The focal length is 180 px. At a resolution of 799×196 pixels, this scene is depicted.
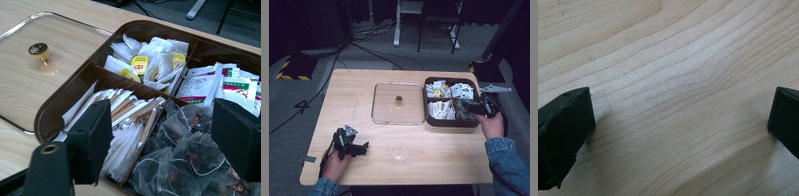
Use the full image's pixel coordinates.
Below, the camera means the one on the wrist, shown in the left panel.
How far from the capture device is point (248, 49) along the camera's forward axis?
0.349 meters

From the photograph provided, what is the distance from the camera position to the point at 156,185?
0.561 ft

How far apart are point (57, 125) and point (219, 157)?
19.2cm

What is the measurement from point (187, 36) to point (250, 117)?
246mm

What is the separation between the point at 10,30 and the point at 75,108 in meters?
0.300

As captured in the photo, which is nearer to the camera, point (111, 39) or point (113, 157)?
point (113, 157)

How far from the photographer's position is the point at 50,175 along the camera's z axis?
2.12 inches

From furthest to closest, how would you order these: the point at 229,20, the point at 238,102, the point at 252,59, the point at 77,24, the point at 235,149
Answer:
the point at 229,20 → the point at 77,24 → the point at 252,59 → the point at 238,102 → the point at 235,149

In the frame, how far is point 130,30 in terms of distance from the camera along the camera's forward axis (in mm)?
310

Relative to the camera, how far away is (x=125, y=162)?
0.189 m

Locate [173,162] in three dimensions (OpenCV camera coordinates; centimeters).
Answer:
(4.6, 6.8, 18.3)

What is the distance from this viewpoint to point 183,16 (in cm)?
151.7

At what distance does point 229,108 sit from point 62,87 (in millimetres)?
202

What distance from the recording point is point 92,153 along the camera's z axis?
7.1cm

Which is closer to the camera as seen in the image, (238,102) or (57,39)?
(238,102)

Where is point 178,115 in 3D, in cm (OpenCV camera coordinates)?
(5.7, 2.1, 20.5)

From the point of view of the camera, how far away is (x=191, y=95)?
25.0 cm

